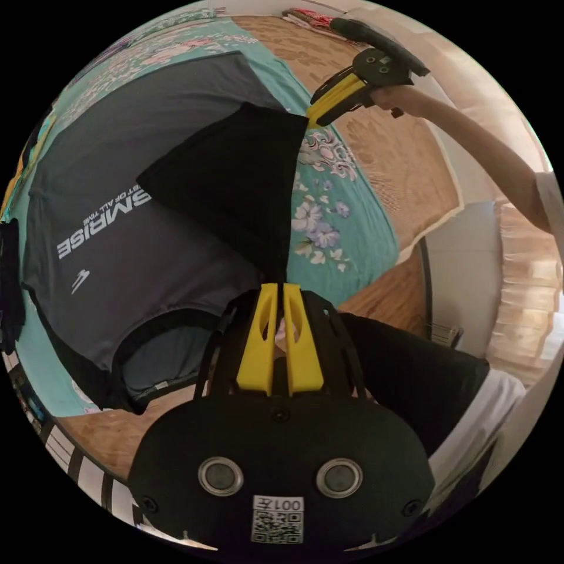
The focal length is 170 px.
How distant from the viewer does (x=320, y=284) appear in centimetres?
32.2

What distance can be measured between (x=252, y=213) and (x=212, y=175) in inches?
4.11

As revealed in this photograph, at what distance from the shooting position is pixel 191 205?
9.14 inches

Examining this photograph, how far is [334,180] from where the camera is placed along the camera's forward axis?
33.1 cm

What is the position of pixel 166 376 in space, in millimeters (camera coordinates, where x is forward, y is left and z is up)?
(245, 232, -174)

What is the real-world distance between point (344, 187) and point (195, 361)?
0.489 metres

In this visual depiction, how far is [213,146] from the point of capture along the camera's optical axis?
228 mm

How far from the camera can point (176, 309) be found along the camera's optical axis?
237 mm

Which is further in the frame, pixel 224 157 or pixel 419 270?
pixel 419 270

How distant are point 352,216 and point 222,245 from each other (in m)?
0.288

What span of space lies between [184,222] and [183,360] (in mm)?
244

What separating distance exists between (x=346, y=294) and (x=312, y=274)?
4.01 inches

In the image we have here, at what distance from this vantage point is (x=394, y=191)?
41.1 centimetres

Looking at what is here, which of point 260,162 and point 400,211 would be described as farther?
point 400,211

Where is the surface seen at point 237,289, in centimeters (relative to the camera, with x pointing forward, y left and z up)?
(26.4, 7.8, -0.4)

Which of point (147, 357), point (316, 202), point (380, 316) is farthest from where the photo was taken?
point (380, 316)

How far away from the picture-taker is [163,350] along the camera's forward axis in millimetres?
237

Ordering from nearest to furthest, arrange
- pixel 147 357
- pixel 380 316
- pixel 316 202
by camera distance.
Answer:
pixel 147 357
pixel 316 202
pixel 380 316

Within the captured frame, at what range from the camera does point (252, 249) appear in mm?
263

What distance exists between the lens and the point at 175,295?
0.774 feet

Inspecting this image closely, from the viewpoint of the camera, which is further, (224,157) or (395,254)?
(395,254)

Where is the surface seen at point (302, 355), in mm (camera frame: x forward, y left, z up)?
(73, -8, -32)

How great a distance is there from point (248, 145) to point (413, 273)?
239.8 cm
